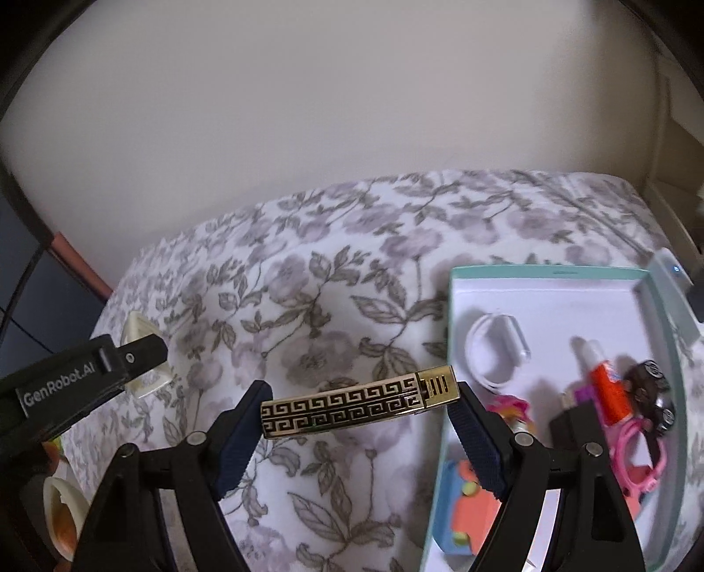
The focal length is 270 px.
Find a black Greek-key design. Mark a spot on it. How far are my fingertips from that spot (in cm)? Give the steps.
Where the fingertips would meet: pixel (359, 384), depth ≈ 12.9 cm
Black Greek-key design: pixel (359, 407), depth ≈ 9.7 cm
Forward = object depth − fingertip depth = 9.7 − 12.9 = -3.2 cm
Right of the fingertips ≈ 0.0 cm
Down from the fingertips ≈ 0.0 cm
Straight-line distance = √(forward² + right² + down²) = √((-3.2)² + 0.0² + 0.0²) = 3.2 cm
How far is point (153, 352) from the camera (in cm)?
12.1
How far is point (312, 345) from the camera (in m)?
0.259
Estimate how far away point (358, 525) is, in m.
0.157
